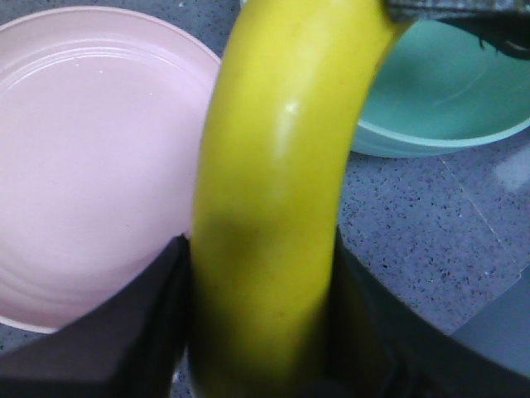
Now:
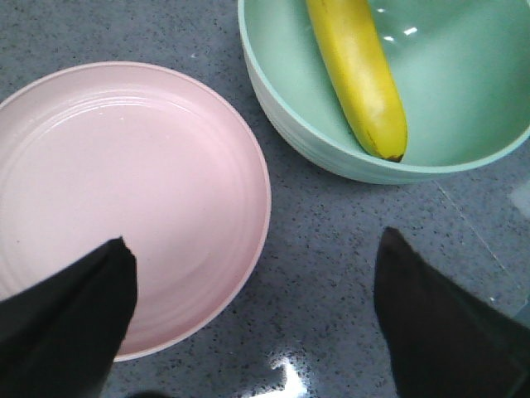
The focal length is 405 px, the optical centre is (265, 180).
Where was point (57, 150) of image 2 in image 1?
[29, 104]
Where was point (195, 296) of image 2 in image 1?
hidden
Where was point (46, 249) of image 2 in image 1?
[18, 211]
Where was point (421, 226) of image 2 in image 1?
[419, 197]
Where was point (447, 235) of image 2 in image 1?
[444, 207]
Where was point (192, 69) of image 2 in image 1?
[179, 19]
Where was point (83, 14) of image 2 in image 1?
out of view
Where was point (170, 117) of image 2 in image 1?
[154, 72]
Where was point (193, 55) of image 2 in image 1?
[181, 4]
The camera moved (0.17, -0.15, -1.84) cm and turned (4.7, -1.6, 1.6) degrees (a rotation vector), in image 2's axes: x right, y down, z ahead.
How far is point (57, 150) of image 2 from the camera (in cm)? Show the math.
Match in image 1: (29, 104)
Lens distortion: small
With the camera's turn undone = (29, 104) rotated by (-4.7, 1.6, -1.6) degrees = (45, 145)
Parallax in x = 45 - 57 = -12 px
Pixels from centre = 45 - 265 = -220 px
Depth = (focal length * move right - pixels from centre * move ahead) / parallax = (405 * 0.17 - (-220) * (-1.84)) / (-12) = (68.85 - 404.8) / (-12) = -335.95 / (-12) = 28.0 cm
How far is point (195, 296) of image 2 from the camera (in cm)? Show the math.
Match in image 1: hidden, so can't triangulate
Depth ≈ 25.6 cm
